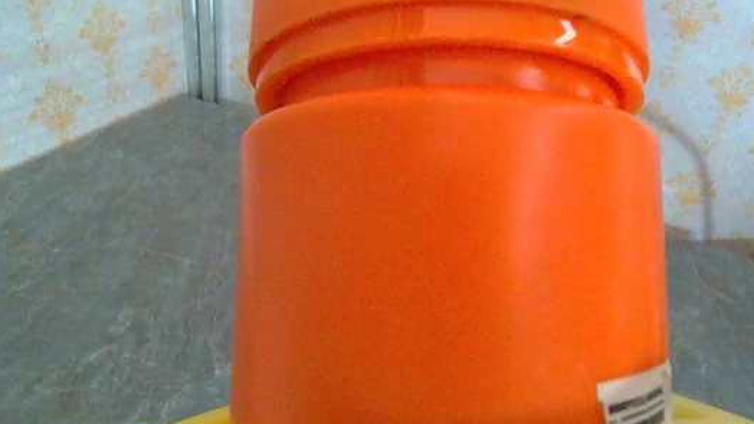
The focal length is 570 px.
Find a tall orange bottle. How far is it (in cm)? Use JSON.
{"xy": [452, 269], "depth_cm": 5.1}
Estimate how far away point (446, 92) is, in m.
0.052
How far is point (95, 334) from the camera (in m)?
0.371
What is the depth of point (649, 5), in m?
0.583
